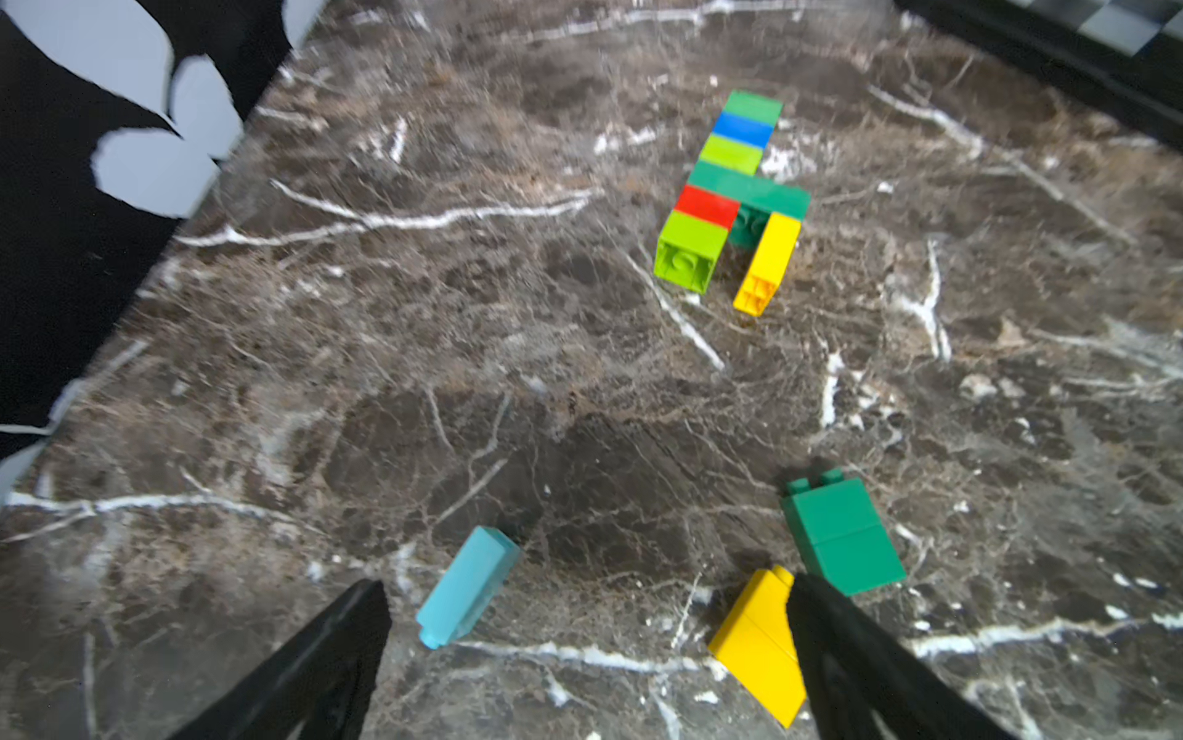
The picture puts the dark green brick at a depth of 17 centimetres.
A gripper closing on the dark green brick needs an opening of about 4 centimetres.
